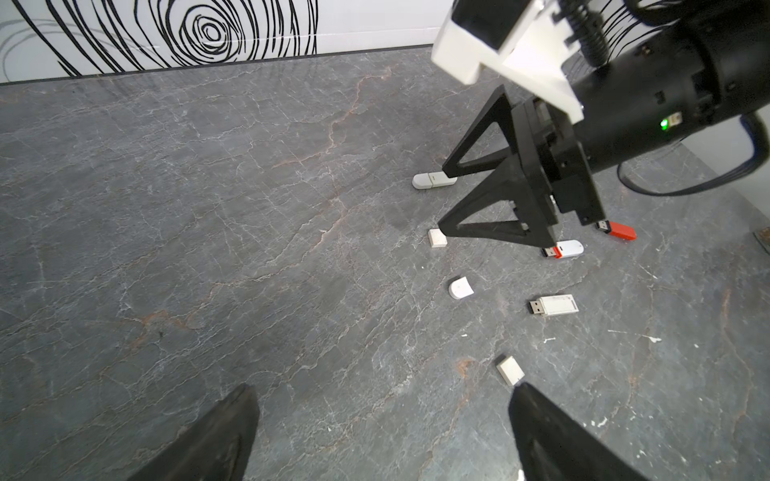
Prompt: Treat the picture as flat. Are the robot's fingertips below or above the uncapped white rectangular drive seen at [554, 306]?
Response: below

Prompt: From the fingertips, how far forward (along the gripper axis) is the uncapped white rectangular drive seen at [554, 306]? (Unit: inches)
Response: 6.3

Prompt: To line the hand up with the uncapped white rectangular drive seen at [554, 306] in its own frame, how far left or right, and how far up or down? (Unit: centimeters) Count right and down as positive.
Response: [+18.0, +9.5]

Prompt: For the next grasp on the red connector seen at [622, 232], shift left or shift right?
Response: right

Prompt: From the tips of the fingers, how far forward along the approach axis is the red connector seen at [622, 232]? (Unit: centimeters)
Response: 25.9

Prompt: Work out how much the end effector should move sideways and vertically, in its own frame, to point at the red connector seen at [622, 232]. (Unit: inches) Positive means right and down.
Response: [+12.4, +2.3]

